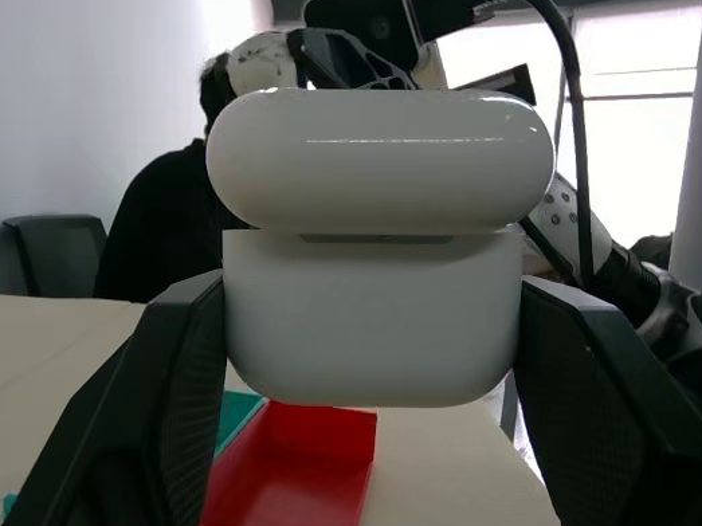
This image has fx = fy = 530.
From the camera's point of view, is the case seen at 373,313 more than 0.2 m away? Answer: No.
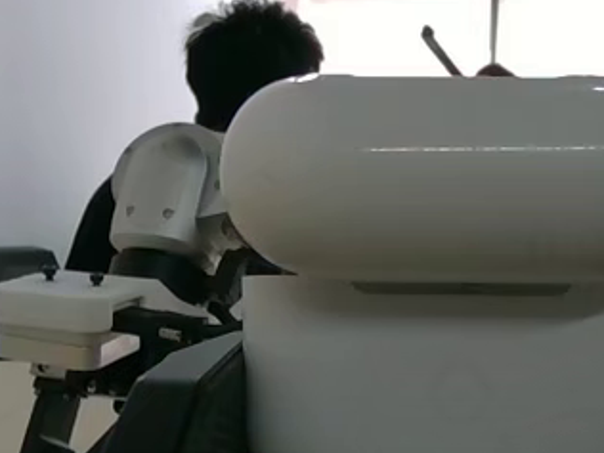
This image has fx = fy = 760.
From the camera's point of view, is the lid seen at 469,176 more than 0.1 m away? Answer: No.
